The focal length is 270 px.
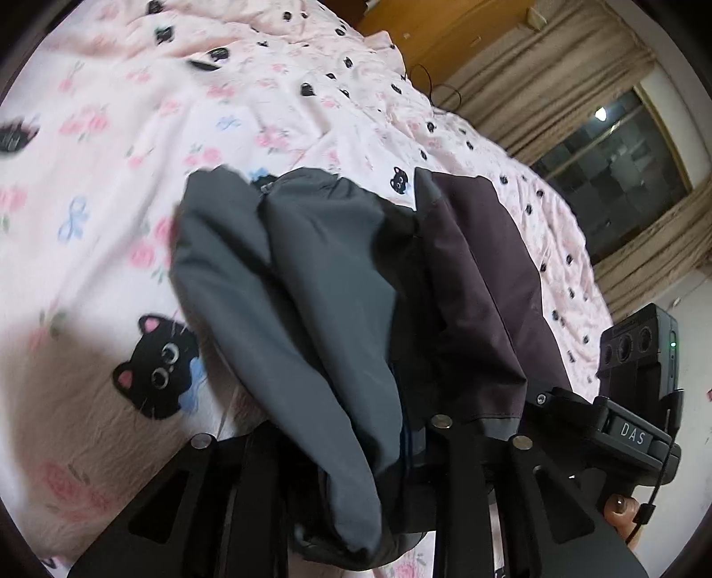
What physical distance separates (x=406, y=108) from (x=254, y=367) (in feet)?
1.92

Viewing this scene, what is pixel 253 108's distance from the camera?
0.489ft

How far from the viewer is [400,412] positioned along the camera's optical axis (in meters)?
0.09

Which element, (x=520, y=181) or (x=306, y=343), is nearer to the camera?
(x=306, y=343)

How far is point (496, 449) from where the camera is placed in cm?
7.1

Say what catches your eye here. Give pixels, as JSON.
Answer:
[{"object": "pink sheet", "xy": [133, 133]}]

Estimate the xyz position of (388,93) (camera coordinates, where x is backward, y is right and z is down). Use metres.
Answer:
(-0.443, 0.066, -0.429)

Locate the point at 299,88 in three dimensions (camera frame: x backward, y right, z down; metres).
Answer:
(-0.207, -0.057, -0.212)

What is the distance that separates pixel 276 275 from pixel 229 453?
2.48 inches

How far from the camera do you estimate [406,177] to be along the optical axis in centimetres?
27.0

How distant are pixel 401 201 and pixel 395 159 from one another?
0.09 meters

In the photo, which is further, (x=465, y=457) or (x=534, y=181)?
(x=534, y=181)

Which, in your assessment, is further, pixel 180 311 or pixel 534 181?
pixel 534 181

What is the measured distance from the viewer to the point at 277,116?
0.538ft

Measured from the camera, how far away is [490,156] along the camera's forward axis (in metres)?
0.58

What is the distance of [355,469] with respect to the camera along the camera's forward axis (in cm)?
6.9

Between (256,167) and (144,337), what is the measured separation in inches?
4.07

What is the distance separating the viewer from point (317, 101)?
217 millimetres
